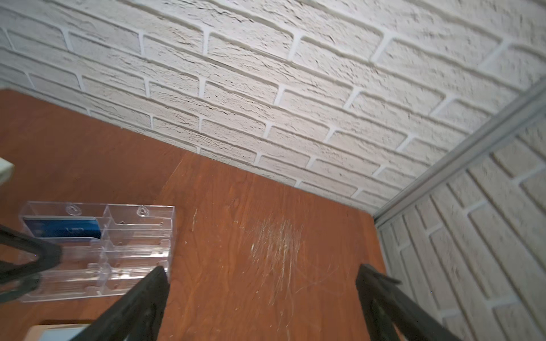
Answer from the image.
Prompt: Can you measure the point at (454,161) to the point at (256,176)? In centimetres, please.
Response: Best guess: 45.8 centimetres.

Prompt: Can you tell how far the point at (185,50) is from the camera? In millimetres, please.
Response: The depth is 365 millimetres.

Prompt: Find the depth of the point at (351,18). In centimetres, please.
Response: It's roughly 30.2 centimetres from the lens.

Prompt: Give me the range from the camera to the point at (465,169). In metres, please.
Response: It's 0.383 metres away.

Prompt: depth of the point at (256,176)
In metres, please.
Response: 0.568 metres, roughly.

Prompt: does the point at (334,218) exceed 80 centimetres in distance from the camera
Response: No

